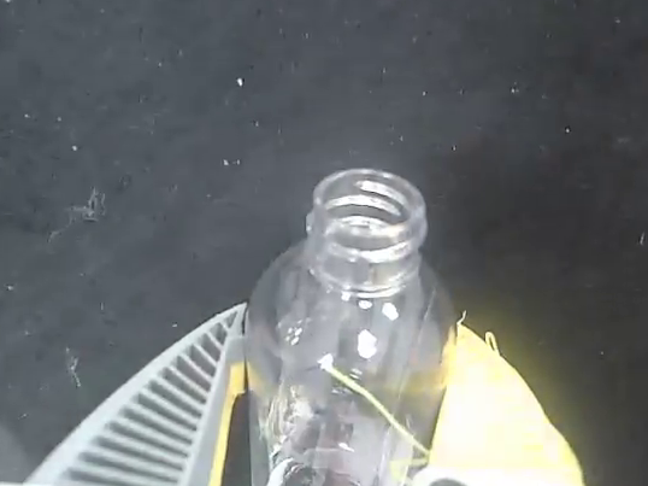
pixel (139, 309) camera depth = 17.0 cm
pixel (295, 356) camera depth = 10.5 cm
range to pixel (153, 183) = 15.3 cm
